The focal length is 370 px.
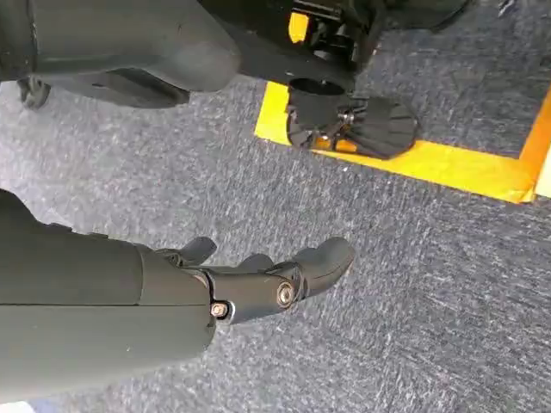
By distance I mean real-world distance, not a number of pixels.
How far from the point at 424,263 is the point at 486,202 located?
0.453 ft

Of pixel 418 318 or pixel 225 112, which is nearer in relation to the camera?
pixel 418 318

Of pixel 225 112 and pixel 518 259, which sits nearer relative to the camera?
pixel 518 259

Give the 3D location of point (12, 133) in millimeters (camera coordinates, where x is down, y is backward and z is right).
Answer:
(-326, -1581, -1177)

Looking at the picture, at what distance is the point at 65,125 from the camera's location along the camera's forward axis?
1333mm

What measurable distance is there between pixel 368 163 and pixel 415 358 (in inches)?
13.85

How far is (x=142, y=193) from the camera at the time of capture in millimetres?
1066

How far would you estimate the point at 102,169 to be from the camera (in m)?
1.185

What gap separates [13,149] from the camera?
1574 millimetres

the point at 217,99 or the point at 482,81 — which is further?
the point at 217,99

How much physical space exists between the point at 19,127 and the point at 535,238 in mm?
1834

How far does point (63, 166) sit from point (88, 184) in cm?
19.4

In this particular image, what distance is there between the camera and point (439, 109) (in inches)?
25.51

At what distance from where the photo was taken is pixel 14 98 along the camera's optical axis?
159.2 cm

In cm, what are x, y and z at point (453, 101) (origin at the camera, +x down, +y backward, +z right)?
(-17.4, -63.8, 29.4)

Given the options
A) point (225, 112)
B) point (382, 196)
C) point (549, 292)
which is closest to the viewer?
point (549, 292)

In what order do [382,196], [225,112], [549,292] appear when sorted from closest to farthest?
[549,292], [382,196], [225,112]

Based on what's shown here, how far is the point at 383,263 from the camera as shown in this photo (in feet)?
2.255

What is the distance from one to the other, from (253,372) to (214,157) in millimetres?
511

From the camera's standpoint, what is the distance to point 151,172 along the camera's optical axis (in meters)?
1.047

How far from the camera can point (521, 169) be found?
0.584 m

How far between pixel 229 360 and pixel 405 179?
56.7cm

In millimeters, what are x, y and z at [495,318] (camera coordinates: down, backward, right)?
(173, -591, 337)
